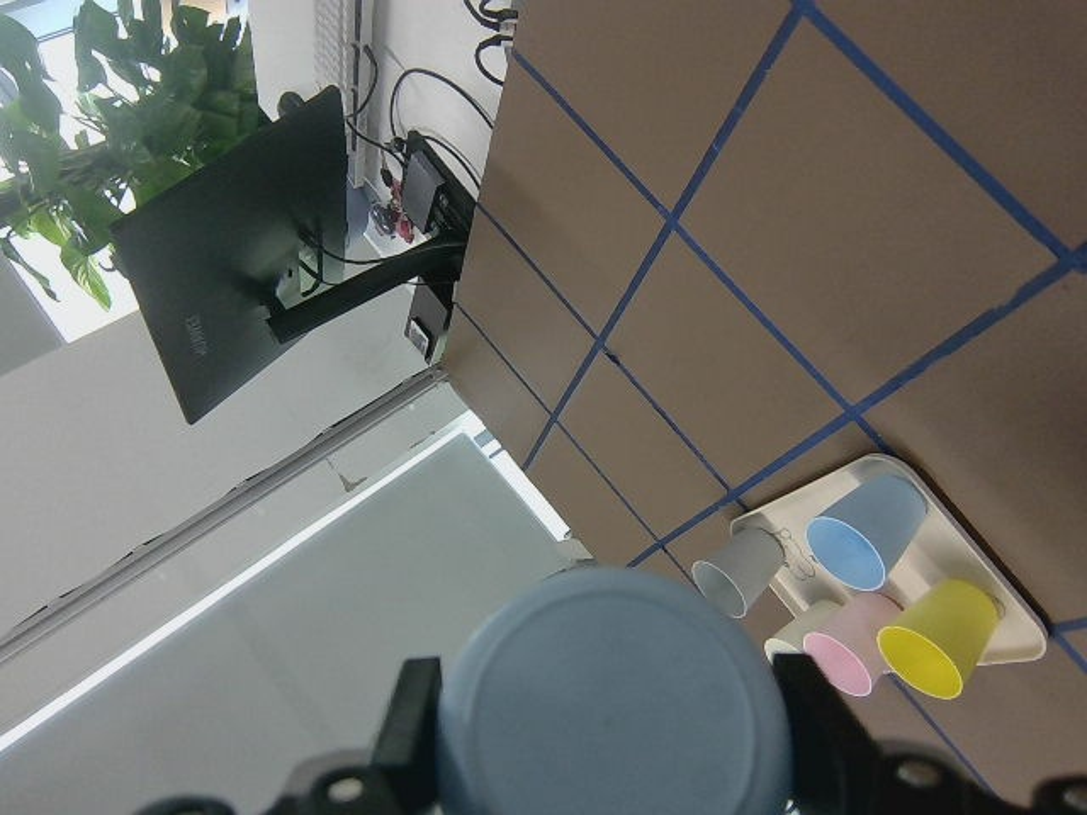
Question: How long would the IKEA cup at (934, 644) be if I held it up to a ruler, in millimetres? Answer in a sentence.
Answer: The estimated length of the IKEA cup at (934, 644) is 103 mm.

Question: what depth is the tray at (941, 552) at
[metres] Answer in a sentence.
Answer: The camera sees the tray at (941, 552) at a depth of 0.696 m.

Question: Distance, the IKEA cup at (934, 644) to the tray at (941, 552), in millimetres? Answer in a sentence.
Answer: Taking depth into account, the IKEA cup at (934, 644) and the tray at (941, 552) are 91 mm apart.

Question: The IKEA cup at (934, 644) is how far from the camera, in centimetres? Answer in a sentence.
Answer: The IKEA cup at (934, 644) has a depth from the camera of 64.1 cm.

